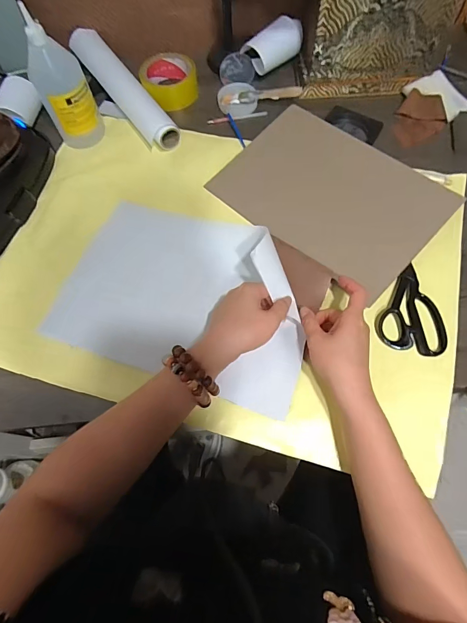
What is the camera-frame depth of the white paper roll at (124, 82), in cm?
65.1
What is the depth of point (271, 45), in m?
0.624
